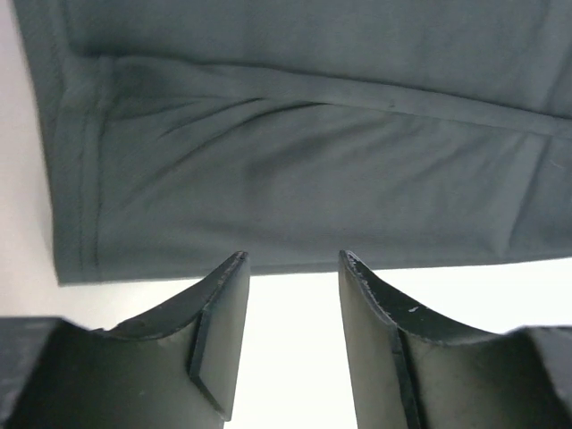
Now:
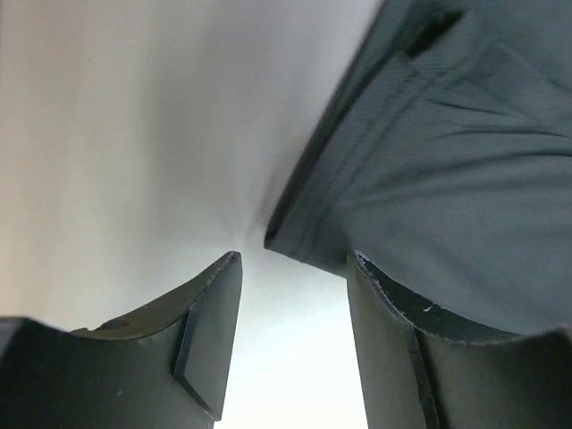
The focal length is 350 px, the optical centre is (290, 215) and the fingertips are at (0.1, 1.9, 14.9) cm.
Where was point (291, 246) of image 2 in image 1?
[77, 274]
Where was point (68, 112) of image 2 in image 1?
out of view
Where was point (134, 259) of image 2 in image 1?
out of view
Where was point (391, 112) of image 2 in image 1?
[92, 141]
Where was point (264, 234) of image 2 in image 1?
[54, 273]
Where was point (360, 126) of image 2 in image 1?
[74, 162]
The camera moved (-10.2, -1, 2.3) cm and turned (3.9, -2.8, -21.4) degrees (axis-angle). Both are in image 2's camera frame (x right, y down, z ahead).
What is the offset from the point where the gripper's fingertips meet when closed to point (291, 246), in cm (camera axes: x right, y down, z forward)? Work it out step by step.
Match in image 1: (77, 274)
Lens distortion: small
With the camera's turn undone = (77, 274) rotated by (-3.9, 2.8, 21.4) degrees = (87, 219)
Shift in x = 87 - 291 = -204 px
Pixels from centre = 87 - 290 = -203 px
Depth = (focal length · move right - pixels from centre · move ahead) / shift = (350 · (-10.2) - (-203) · 2.3) / (-204) = (-3570 - (-466.9)) / (-204) = -3103.1 / (-204) = 15.2 cm
Right of the camera = (x - centre x) · depth / focal length = (291 - 290) · 15.2 / 350 = 0.0 cm
Down from the camera = (y - centre y) · depth / focal length = (246 - 215) · 15.2 / 350 = 1.3 cm
From the fingertips = (right, down, depth) - fingertips = (0.0, 1.3, 15.2) - (0.1, 1.9, 14.9) = (-0.1, -0.6, 0.3) cm
Would the fingertips close on that exact spot? maybe
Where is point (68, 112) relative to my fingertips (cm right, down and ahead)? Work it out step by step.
Match in image 1: out of view, so can't triangulate
Depth by eye ≈ 13.0 cm
Right of the camera ≈ -8.4 cm
Down from the camera ≈ -3.9 cm
From the fingertips = (right, down, depth) - fingertips = (-8.4, -3.9, 13.0) - (0.1, 1.9, 14.9) = (-8.5, -5.8, -1.9) cm
Would the fingertips close on that exact spot? no
